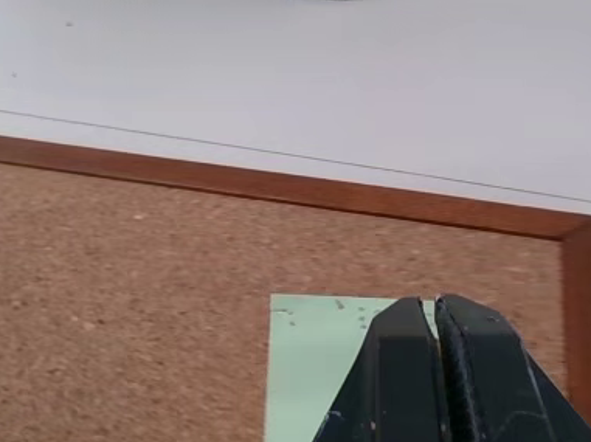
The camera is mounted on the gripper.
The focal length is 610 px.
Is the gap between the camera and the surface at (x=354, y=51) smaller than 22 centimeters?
No.

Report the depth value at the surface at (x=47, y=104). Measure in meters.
0.351 meters.

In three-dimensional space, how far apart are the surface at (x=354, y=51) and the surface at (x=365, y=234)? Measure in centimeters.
18.1 centimeters.

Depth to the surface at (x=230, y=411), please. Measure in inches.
7.2 inches.

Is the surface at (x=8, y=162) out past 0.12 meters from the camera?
Yes.

